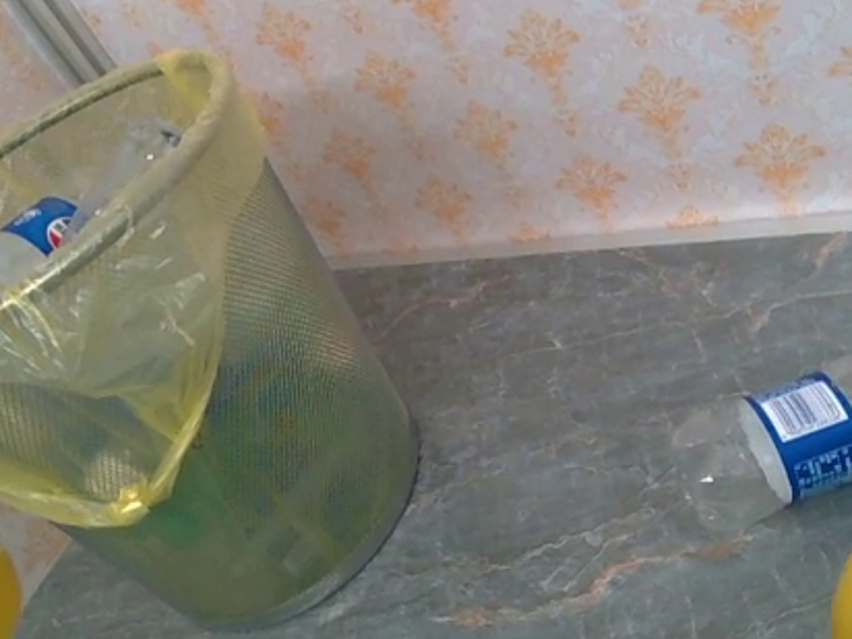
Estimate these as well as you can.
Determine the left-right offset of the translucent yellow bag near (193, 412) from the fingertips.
left by 11.2 cm

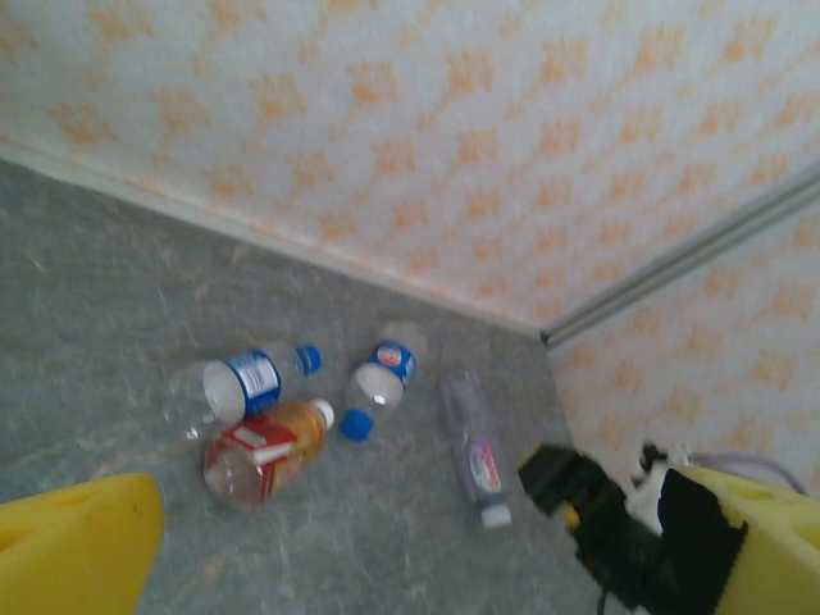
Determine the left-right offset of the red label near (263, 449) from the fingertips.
left by 11.5 cm

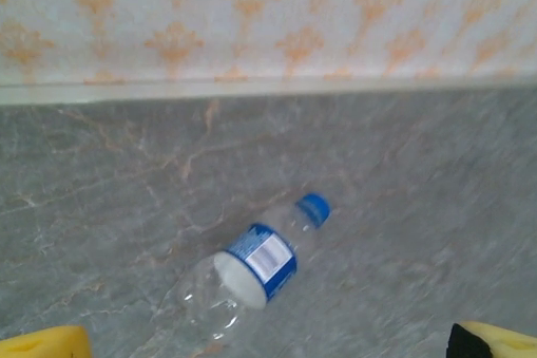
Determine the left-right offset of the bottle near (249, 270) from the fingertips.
left by 1.2 cm

